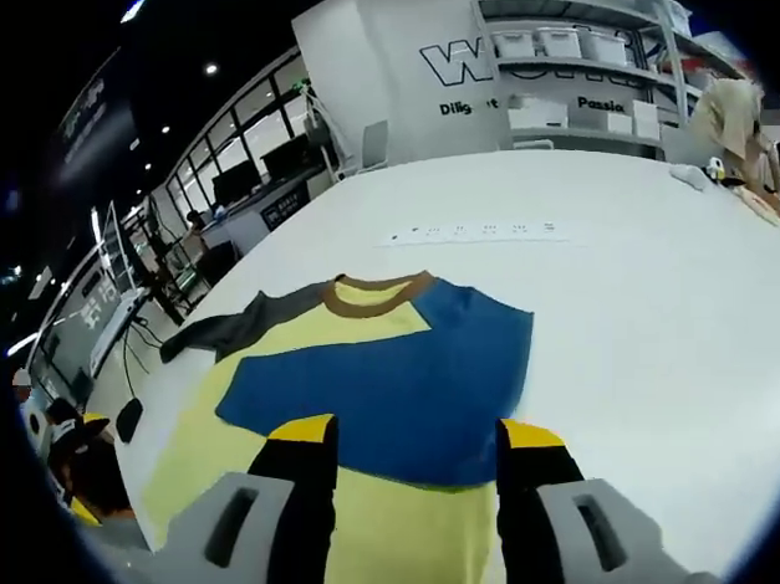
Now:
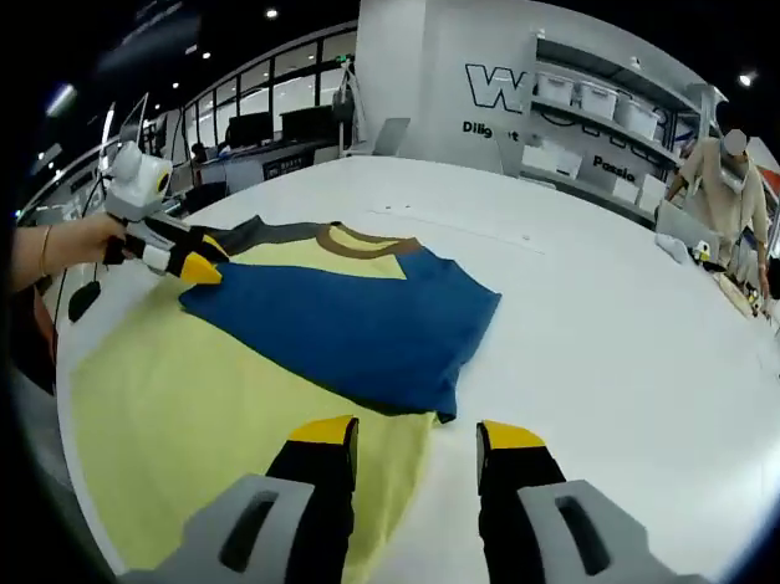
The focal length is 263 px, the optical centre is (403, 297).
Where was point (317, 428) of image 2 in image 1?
on the gripper
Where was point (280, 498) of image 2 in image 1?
on the gripper
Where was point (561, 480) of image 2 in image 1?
on the gripper
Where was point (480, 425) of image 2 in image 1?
on the gripper
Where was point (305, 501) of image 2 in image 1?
on the gripper
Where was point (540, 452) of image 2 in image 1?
on the gripper
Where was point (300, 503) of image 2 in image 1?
on the gripper
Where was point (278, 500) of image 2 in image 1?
on the gripper
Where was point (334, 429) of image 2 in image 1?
on the gripper
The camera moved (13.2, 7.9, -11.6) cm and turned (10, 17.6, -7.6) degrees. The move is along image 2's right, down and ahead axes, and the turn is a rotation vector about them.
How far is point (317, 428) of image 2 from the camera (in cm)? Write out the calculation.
Same point in image 1: it moves with the camera, so can't triangulate
Depth by eye ~ 8.9 cm
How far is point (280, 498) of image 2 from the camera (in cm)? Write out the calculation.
Same point in image 1: it moves with the camera, so can't triangulate
Depth by eye ~ 4.7 cm
